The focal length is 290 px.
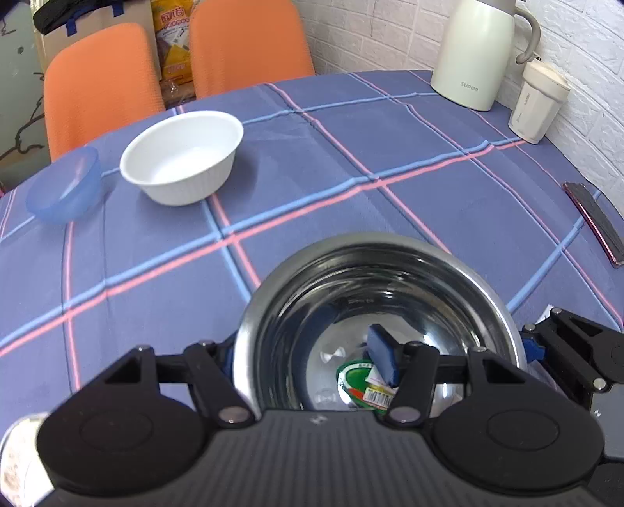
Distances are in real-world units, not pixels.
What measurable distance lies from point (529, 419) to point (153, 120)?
1.522 feet

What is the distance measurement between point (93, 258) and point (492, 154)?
479 millimetres

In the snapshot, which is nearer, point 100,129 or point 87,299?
point 87,299

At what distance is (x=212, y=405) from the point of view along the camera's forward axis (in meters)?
0.062

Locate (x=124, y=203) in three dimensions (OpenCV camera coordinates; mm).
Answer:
(-195, -55, 234)

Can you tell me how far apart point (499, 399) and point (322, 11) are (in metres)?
1.171

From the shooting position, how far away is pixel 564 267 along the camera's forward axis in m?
0.231

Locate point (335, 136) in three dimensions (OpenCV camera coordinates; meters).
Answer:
(0.015, -0.141, 0.312)

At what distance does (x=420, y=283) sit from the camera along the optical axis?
6.01 inches

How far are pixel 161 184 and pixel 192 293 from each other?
0.084 metres

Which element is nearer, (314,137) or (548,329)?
(548,329)

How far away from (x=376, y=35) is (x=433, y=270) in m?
0.829

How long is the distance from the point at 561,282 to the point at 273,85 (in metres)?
0.466

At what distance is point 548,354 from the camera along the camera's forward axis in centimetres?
12.0

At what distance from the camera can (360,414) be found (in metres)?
0.061

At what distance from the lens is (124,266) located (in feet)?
0.639

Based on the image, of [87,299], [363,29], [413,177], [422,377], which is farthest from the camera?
[363,29]

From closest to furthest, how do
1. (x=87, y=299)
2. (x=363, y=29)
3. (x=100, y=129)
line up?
(x=87, y=299), (x=100, y=129), (x=363, y=29)

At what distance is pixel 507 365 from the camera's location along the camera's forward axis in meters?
0.078

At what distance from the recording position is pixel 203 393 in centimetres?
6.7

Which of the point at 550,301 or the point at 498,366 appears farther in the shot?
the point at 550,301

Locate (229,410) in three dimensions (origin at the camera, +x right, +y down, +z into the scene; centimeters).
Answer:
(-2.2, 3.6, 6.1)

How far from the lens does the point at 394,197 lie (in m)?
0.260
